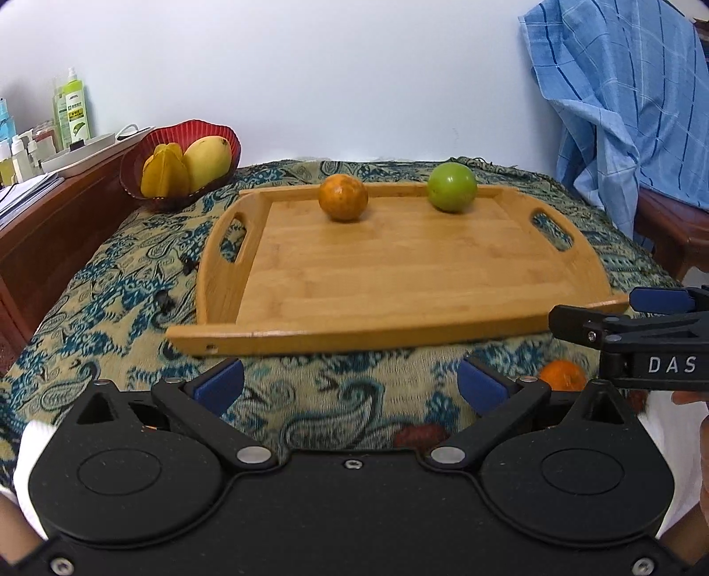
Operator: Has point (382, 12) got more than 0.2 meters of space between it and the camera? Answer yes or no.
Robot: Yes
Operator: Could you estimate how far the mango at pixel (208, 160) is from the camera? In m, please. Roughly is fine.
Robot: The camera is 0.44 meters from the mango at pixel (208, 160).
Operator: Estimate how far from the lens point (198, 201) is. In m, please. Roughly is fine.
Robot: Approximately 0.44 meters.
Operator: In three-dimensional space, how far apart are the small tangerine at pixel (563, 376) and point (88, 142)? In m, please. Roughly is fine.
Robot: approx 0.77 meters
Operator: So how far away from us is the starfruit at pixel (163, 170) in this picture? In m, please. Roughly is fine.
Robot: 0.40 meters.
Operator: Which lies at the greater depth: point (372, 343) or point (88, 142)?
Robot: Point (88, 142) is deeper.
